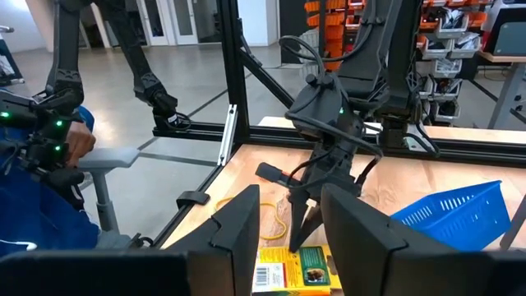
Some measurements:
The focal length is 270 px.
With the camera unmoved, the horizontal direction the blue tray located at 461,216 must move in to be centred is left.
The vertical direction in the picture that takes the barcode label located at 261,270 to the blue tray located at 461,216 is up.
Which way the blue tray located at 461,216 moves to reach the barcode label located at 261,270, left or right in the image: left.
